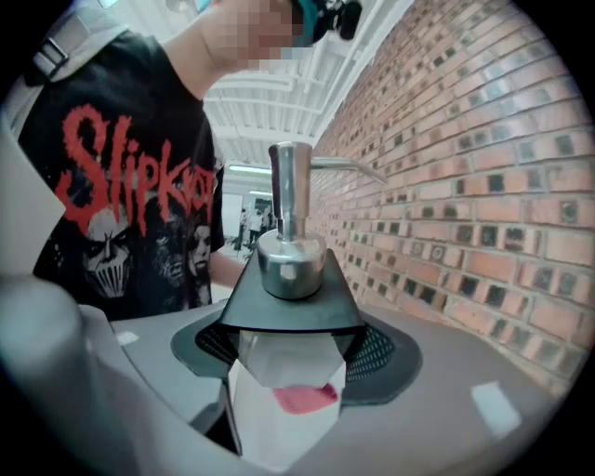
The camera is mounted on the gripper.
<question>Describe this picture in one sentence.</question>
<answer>A shiny metal object with a thin spout stands in front of the gripper, with a person in a black printed T-shirt on the left and a brick wall on the right.</answer>
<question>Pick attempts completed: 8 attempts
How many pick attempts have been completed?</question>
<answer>8 attempts</answer>
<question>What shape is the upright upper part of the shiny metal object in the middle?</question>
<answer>It is roughly cylindrical.</answer>
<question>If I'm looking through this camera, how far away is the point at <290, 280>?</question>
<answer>approximately 3.0 inches</answer>
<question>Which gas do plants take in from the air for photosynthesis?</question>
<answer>Carbon dioxide</answer>
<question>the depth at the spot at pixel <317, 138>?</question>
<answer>approximately 73.9 inches</answer>
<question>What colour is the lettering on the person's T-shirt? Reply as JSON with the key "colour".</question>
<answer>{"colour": "red"}</answer>
